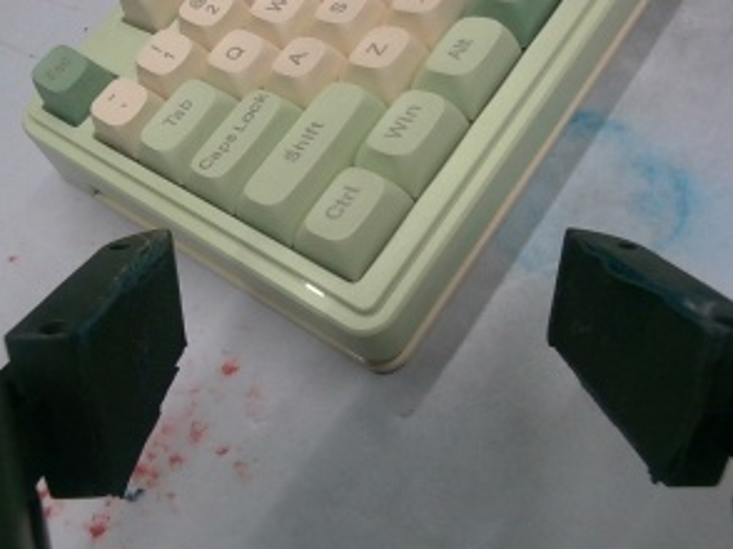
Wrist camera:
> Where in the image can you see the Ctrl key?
(347, 215)
